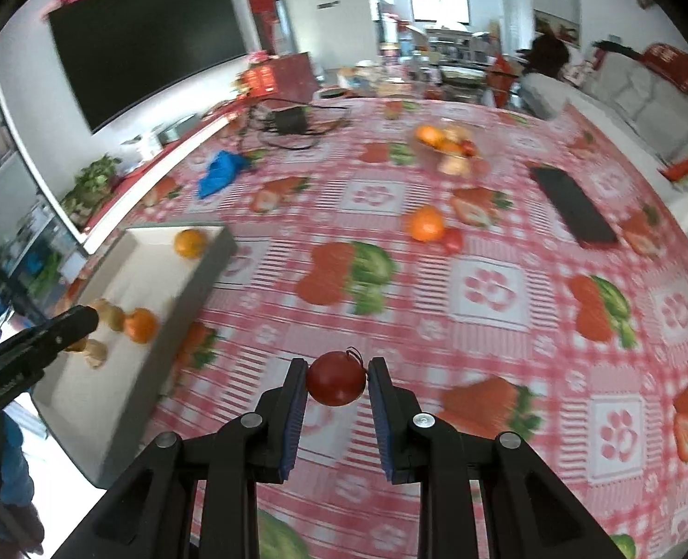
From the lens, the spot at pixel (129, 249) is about 33.6 centimetres away.
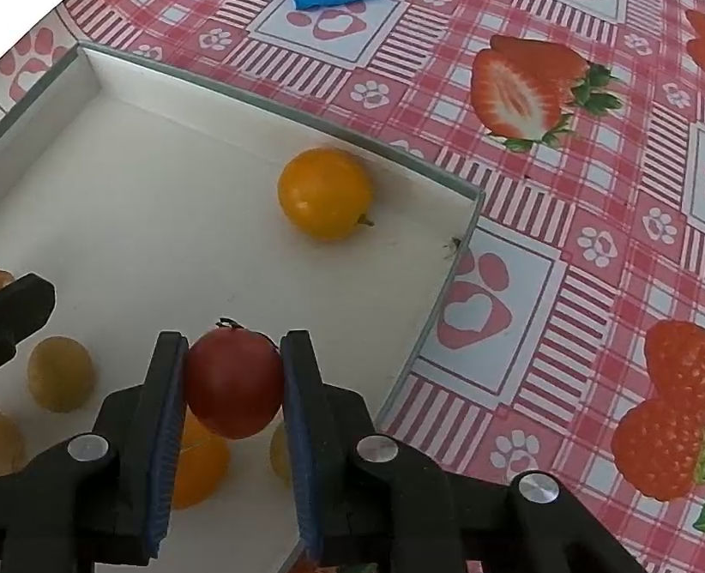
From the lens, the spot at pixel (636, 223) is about 21.8 centimetres away.
